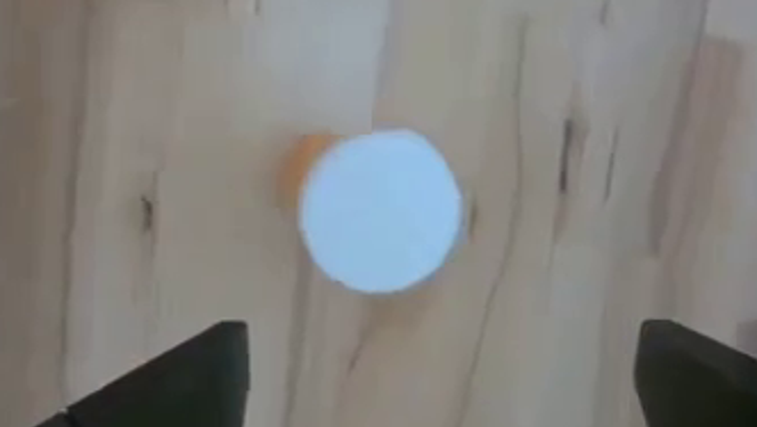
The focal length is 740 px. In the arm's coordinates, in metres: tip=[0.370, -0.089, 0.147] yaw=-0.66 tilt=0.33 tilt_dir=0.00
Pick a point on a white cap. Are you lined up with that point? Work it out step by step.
White cap: pixel (379, 195)
Going straight down, the gripper lands at: (321, 237)
Gap right in the image ≈ 0.016 m
Gap up in the image ≈ 0.011 m
Image right, in the arm's axes = (cos(yaw), sin(yaw)) = (cos(-0.66), sin(-0.66)) = (0.790, -0.613)
Image up, in the arm's axes = (-sin(yaw), cos(yaw)) = (0.613, 0.790)
Move = gap right * image right + gap up * image up = 0.016 * (0.790, -0.613) + 0.011 * (0.613, 0.790) = (0.019, -0.001) m
Goal = tip + move = (0.370, -0.089) + (0.019, -0.001) = (0.389, -0.090) m
Distance to move = sqrt(0.019^2 + (-0.001)^2) = 0.019 m
Lined up (within 0.02 m)? 0.019 < 0.02, so yes
